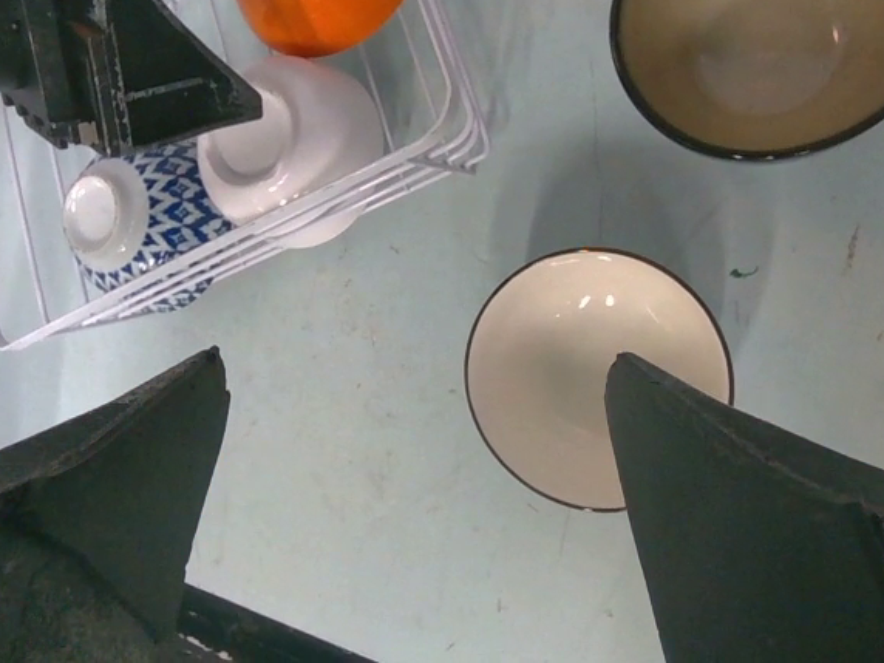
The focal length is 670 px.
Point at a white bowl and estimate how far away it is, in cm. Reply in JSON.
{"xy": [591, 306], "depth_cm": 32.7}
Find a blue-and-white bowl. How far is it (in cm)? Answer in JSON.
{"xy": [139, 215], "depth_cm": 38.6}
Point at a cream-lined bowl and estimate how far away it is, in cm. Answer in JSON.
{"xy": [785, 17], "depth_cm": 30.0}
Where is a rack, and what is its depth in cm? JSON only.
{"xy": [40, 303], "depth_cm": 50.7}
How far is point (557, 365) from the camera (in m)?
0.344
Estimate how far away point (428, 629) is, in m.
0.379
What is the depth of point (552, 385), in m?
0.343
